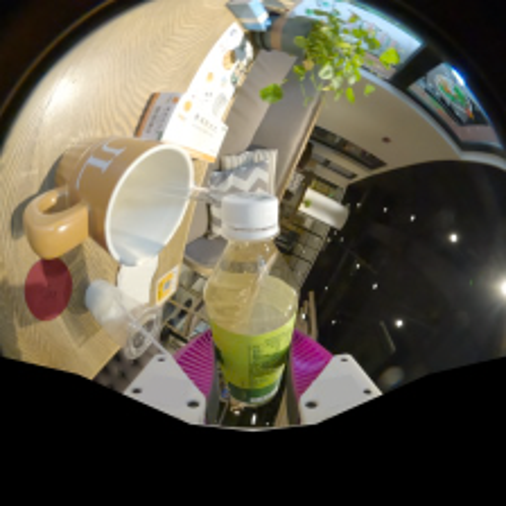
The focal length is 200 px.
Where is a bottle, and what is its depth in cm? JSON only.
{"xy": [251, 294], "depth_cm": 9.0}
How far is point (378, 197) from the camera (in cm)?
354.5
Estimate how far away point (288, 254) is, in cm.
645.3
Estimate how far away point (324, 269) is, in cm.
595.0
